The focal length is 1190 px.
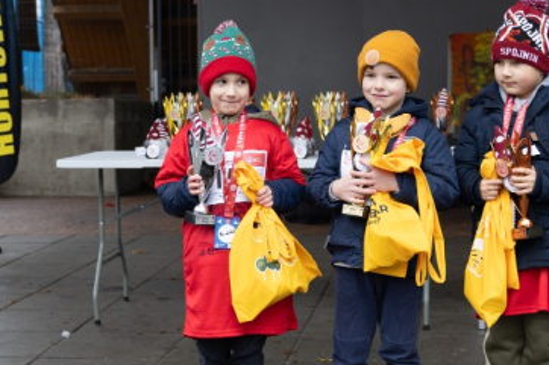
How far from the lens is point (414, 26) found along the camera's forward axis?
1324cm

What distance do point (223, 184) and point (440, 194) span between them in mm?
810

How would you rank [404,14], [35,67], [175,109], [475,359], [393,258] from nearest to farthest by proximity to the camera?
[393,258], [475,359], [175,109], [404,14], [35,67]

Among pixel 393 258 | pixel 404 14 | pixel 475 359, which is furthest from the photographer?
pixel 404 14

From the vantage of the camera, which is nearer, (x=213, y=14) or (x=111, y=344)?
(x=111, y=344)

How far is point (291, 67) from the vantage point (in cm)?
1333

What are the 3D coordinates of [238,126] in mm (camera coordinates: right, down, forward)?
(-135, -213, 4525)

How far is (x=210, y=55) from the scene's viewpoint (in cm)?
448

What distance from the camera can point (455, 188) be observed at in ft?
14.3

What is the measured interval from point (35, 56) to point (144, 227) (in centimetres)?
669

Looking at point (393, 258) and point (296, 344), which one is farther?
point (296, 344)

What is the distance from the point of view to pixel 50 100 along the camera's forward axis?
1573cm

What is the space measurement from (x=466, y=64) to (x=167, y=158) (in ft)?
29.4

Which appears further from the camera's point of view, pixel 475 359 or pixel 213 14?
pixel 213 14

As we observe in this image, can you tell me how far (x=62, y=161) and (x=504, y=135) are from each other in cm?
348

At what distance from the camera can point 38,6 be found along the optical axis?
1745 cm

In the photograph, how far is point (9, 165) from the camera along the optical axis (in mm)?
9090

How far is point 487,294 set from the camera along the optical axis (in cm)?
426

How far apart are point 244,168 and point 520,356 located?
1278mm

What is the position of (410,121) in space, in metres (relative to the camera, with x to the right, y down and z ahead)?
(0.50, -0.22, 4.36)

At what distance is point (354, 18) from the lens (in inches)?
521

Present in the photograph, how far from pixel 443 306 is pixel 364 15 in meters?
6.32

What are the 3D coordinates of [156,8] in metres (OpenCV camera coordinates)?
(-1.67, -2.48, 16.97)
